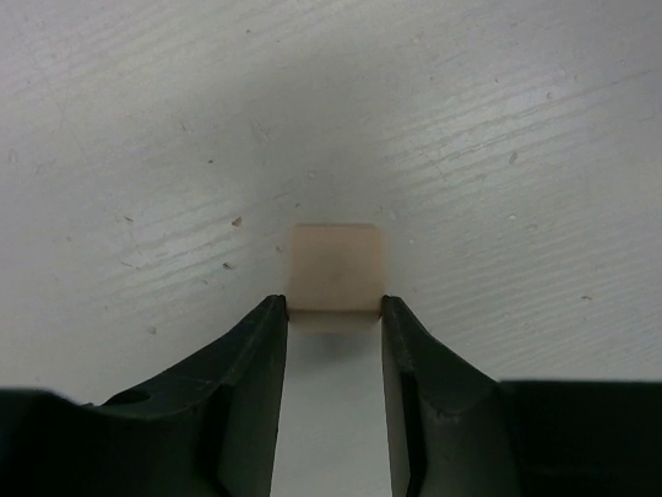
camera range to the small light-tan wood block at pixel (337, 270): 15cm
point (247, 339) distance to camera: 11cm
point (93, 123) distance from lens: 14cm
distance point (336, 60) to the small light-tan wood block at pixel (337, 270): 6cm
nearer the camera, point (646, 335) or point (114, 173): point (114, 173)
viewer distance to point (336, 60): 14cm
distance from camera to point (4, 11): 13cm
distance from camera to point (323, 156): 15cm
